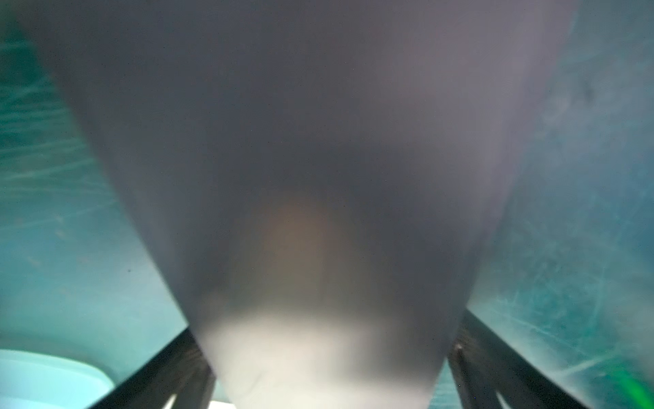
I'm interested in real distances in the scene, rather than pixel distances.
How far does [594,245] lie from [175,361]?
142 mm

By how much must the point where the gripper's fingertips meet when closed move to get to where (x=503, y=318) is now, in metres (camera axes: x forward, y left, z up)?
(0.002, -0.075, 0.002)

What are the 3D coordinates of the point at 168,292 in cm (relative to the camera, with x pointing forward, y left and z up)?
(9.2, 6.3, -3.6)

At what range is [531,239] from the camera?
78 millimetres

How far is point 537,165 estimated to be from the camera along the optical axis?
66 millimetres

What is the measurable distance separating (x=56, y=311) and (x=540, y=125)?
18.6cm

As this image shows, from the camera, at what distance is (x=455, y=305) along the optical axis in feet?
0.284

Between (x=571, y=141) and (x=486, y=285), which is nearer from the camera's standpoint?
(x=571, y=141)

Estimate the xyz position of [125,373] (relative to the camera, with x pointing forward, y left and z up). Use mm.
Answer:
(118, 103, -85)

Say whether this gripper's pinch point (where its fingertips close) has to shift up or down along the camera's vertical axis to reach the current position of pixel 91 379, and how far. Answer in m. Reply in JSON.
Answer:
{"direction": "down", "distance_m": 0.038}

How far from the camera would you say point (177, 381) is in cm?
7.2

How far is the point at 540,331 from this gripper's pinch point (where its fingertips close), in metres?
0.094

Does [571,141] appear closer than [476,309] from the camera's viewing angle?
Yes

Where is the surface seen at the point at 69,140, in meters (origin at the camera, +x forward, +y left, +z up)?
(0.064, 0.072, 0.014)

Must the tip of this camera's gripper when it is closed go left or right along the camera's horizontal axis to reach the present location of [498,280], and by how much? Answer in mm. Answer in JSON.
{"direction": "right", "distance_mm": 65}

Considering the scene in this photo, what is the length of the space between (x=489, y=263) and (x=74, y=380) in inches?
7.74

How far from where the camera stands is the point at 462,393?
8.3cm

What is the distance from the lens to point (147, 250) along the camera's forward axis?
8.1cm

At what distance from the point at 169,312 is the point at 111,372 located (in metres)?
0.059

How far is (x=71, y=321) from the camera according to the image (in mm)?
100

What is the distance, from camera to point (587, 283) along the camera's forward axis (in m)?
0.087

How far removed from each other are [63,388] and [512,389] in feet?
0.618

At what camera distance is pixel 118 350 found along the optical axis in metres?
0.108

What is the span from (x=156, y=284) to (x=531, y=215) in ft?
0.446
